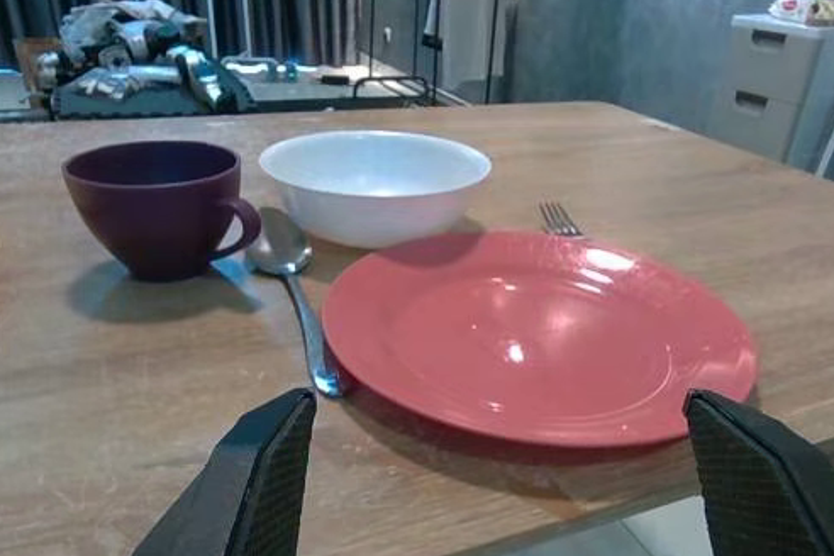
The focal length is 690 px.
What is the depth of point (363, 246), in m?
0.451
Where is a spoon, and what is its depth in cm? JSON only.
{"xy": [282, 253], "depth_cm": 42.3}
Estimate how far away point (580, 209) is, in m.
0.543
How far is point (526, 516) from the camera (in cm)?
25.5
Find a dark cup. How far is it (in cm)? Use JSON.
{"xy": [158, 202], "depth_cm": 36.2}
